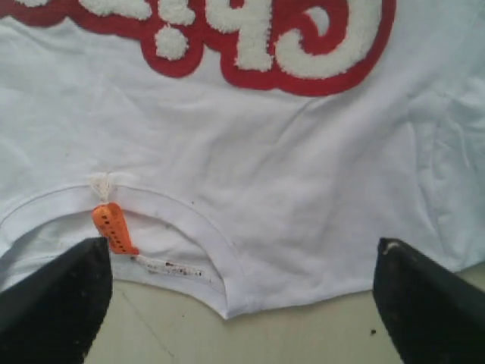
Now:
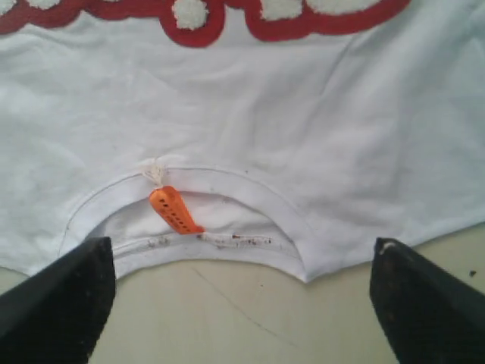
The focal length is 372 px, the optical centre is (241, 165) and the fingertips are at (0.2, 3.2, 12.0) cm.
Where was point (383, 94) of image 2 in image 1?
[327, 155]
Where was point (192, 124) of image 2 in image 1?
[150, 148]
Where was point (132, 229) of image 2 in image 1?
[66, 240]
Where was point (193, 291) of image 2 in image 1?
[115, 312]
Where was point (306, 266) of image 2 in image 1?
[229, 303]
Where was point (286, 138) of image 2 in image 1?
[236, 178]
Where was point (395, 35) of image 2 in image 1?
[345, 106]
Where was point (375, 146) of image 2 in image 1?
[311, 201]
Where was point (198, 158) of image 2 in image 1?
[149, 181]
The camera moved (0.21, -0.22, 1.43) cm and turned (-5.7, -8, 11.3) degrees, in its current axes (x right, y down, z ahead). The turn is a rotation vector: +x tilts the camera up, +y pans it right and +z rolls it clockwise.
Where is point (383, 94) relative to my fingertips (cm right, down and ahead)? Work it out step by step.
In image 1: (327, 155)
Lens distortion: small
Corrected for the turn = (327, 155) rotated by (5.7, 8, -11.3) degrees = (377, 94)
Parallax in x = 377 − 383 = -6 px, too small to triangulate
Depth ≈ 22.6 cm
Right of the camera = (x − centre x) × depth ÷ focal length = (383 − 241) × 22.6 ÷ 372 = 8.6 cm
Down from the camera = (y − centre y) × depth ÷ focal length = (94 − 165) × 22.6 ÷ 372 = -4.3 cm
From the fingertips = (right, down, depth) − fingertips = (8.6, -4.3, 22.6) − (0.2, 3.2, 12.0) = (8.4, -7.5, 10.6) cm
Between the fingers? no
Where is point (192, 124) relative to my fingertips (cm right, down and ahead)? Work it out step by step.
In image 1: (150, 148)
Lens distortion: small
Corrected for the turn = (150, 148) rotated by (5.7, 8, -11.3) degrees = (198, 125)
Parallax in x = 198 − 192 = 6 px, too small to triangulate
Depth ≈ 24.5 cm
Right of the camera = (x − centre x) × depth ÷ focal length = (192 − 241) × 24.5 ÷ 372 = -3.2 cm
Down from the camera = (y − centre y) × depth ÷ focal length = (124 − 165) × 24.5 ÷ 372 = -2.7 cm
From the fingertips = (right, down, depth) − fingertips = (-3.2, -2.7, 24.5) − (0.2, 3.2, 12.0) = (-3.4, -5.9, 12.5) cm
Between the fingers? no
